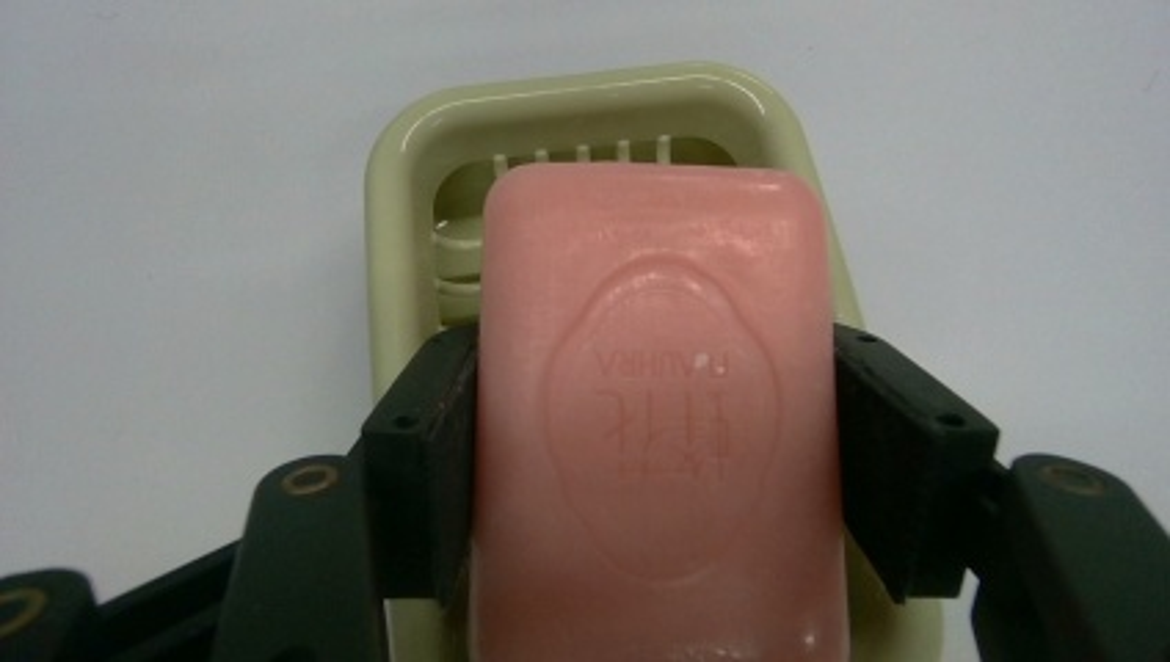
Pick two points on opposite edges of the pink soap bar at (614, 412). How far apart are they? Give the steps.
Physical size ~ 4.8 cm
Endpoints: (481, 412), (834, 412)
Size in the image = 834 - 481 = 353 px
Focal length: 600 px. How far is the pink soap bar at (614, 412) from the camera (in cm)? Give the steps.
Distance = focal length * physical size / size in the image = 600 * 4.8 / 353 = 8.2 cm
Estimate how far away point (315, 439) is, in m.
0.129
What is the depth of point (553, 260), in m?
0.081
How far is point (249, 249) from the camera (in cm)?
14.1
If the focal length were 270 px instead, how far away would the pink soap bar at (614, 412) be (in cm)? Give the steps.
Distance = focal length * physical size / size in the image = 270 * 4.8 / 353 = 3.7 cm
